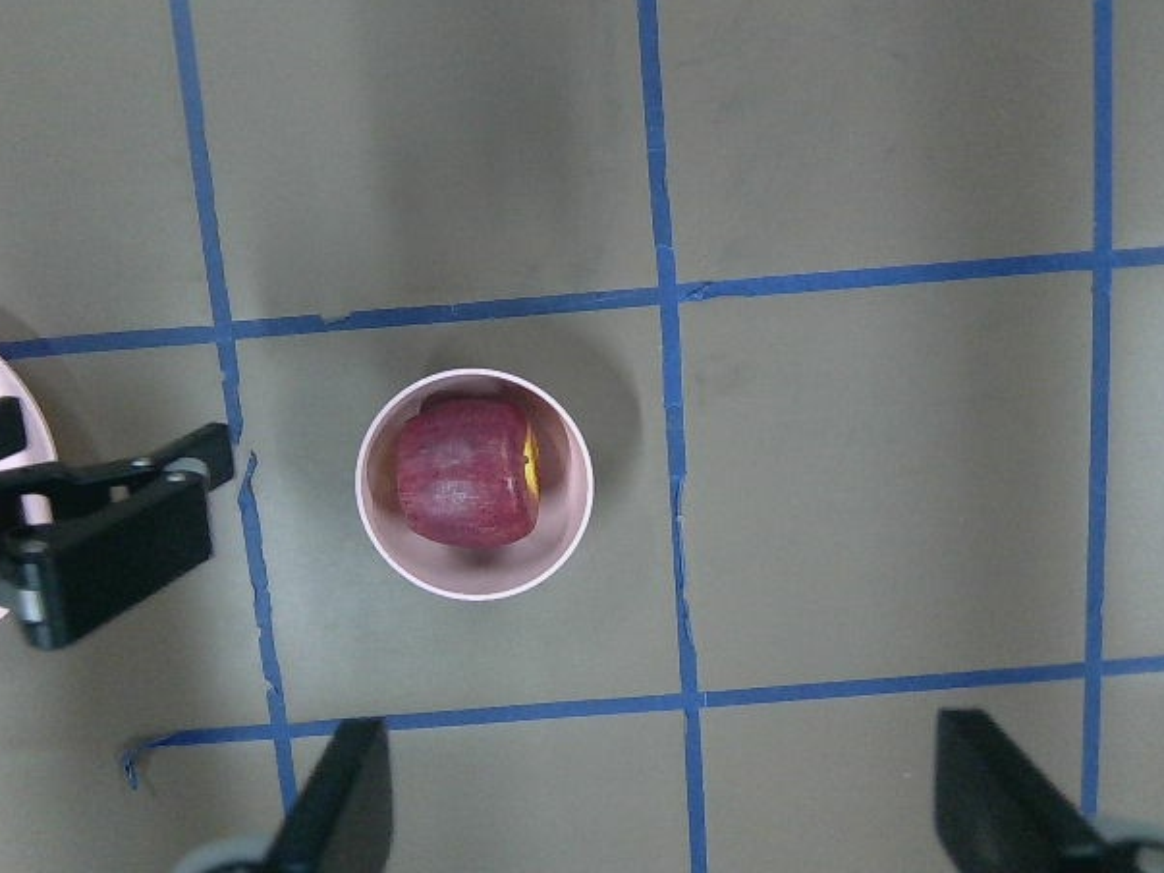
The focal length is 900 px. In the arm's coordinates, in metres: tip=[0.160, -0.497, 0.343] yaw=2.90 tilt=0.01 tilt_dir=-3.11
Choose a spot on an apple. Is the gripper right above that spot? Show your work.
Apple: at (468, 481)
Where the gripper would land: (614, 453)
Offset right in the picture ≈ -0.073 m
Offset up in the picture ≈ -0.002 m
Picture right, in the arm's axes = (cos(yaw), sin(yaw)) = (cos(2.90), sin(2.90)) = (-0.971, 0.239)
Picture up, in the arm's axes = (-sin(yaw), cos(yaw)) = (-0.239, -0.971)
Move = offset right × picture right + offset up × picture up = -0.073 × (-0.971, 0.239) + (-0.002) × (-0.239, -0.971) = (0.071, -0.016) m
New position = tip + move = (0.160, -0.497) + (0.071, -0.016) = (0.231, -0.513) m
Length of the move = √(0.071² + (-0.016)²) = 0.073 m
Lined up (within 0.02 m)? 0.073 ≥ 0.02, so no
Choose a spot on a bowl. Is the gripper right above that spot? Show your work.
Bowl: at (477, 574)
Where the gripper would land: (614, 453)
Offset right in the picture ≈ -0.074 m
Offset up in the picture ≈ -0.058 m
Picture right, in the arm's axes = (cos(yaw), sin(yaw)) = (cos(2.90), sin(2.90)) = (-0.971, 0.239)
Picture up, in the arm's axes = (-sin(yaw), cos(yaw)) = (-0.239, -0.971)
Move = offset right × picture right + offset up × picture up = -0.074 × (-0.971, 0.239) + (-0.058) × (-0.239, -0.971) = (0.086, 0.039) m
New position = tip + move = (0.160, -0.497) + (0.086, 0.039) = (0.246, -0.458) m
Length of the move = √(0.086² + 0.039²) = 0.094 m
Lined up (within 0.02 m)? 0.094 ≥ 0.02, so no
